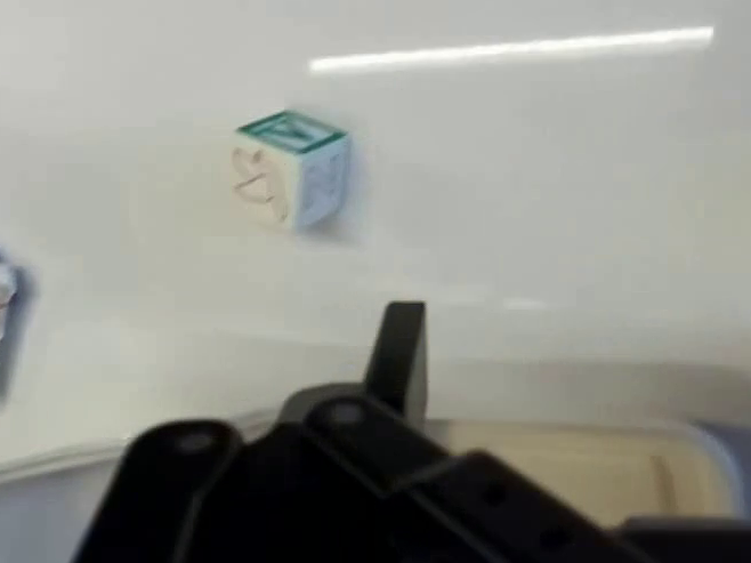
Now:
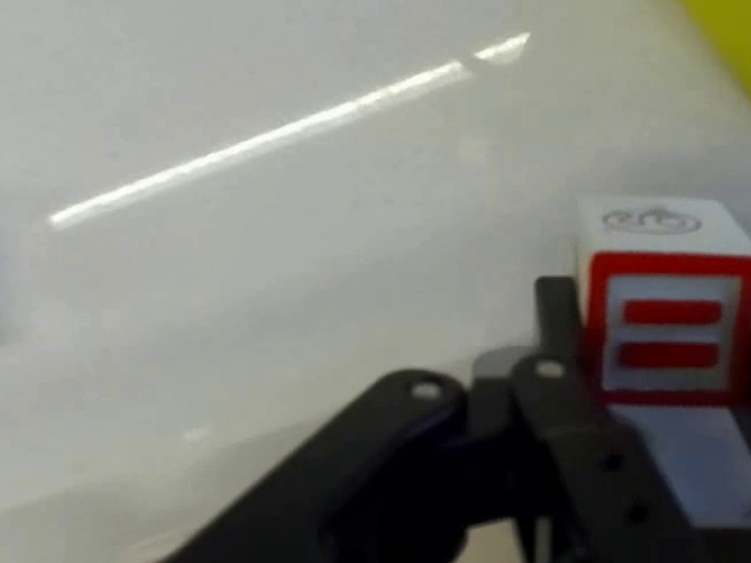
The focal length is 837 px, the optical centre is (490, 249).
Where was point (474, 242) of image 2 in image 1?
[670, 292]
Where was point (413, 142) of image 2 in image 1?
[653, 216]
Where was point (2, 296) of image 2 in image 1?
[359, 215]
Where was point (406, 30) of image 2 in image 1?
[675, 148]
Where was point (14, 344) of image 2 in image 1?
[355, 245]
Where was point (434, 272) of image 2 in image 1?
[637, 300]
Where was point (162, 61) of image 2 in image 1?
[512, 114]
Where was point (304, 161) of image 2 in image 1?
[578, 203]
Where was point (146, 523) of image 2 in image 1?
hidden
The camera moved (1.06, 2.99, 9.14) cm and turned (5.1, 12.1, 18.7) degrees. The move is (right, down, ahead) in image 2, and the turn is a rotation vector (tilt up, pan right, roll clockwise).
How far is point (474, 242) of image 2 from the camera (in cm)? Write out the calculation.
Match in image 1: (670, 292)
Lens distortion: small
Without the rotation = (670, 292) rotated by (-5.1, -12.1, -18.7) degrees = (510, 333)
Parallax in y = 333 - 242 = 91 px
Pixels from centre = 333 - 249 = 84 px
Depth = (focal length * move down - pixels from centre * move ahead) / parallax = (837 * 2.99 - 84 * 9.14) / 91 = (2502.63 - 767.76) / 91 = 1734.87 / 91 = 19.1 cm
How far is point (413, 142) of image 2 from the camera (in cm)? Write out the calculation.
Match in image 1: (653, 216)
Lens distortion: small
Without the rotation = (653, 216) rotated by (-5.1, -12.1, -18.7) degrees = (470, 268)
Parallax in y = 268 - 142 = 126 px
Pixels from centre = 268 - 249 = 19 px
Depth = (focal length * move down - pixels from centre * move ahead) / parallax = (837 * 2.99 - 19 * 9.14) / 126 = (2502.63 - 173.66) / 126 = 2328.97 / 126 = 18.5 cm
